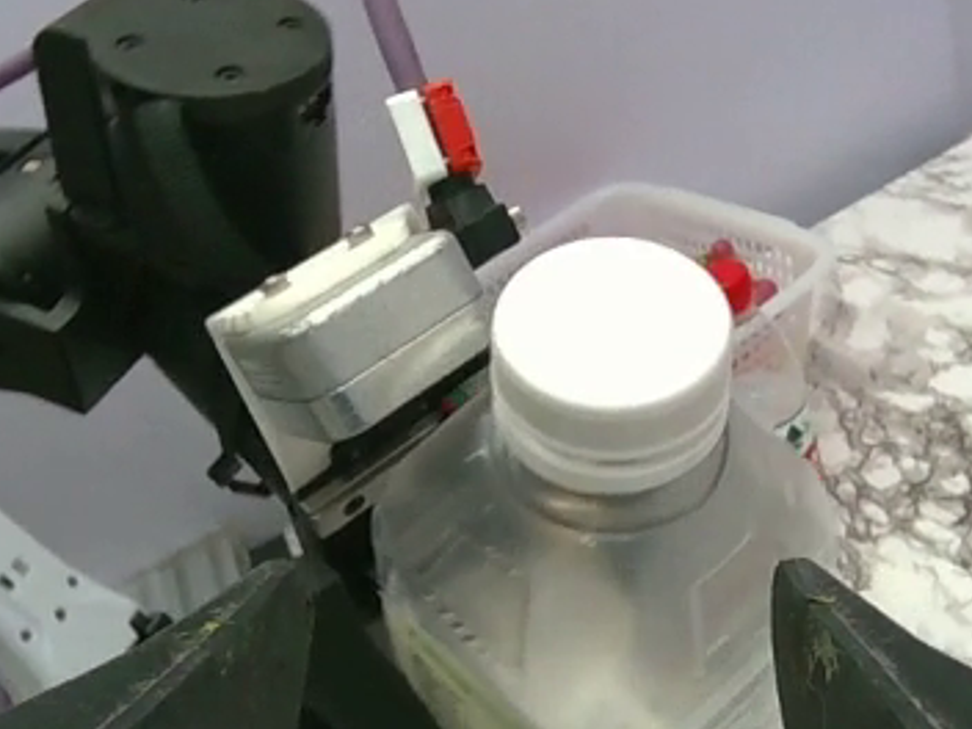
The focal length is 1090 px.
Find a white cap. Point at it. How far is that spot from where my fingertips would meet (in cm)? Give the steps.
Where the fingertips would meet: at (537, 585), depth ≈ 14.9 cm
White cap: at (614, 327), depth ≈ 17.0 cm
Ahead = object depth - fingertip depth = 17.0 - 14.9 = 2.1 cm
Right of the fingertips ≈ 1.1 cm
Down from the fingertips ≈ -3.8 cm
Distance = √(ahead² + right² + down²) = √(2.1² + 1.1² + (-3.8)²) = 4.5 cm
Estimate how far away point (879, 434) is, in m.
0.704
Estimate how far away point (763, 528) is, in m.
0.191
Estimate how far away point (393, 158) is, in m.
0.794
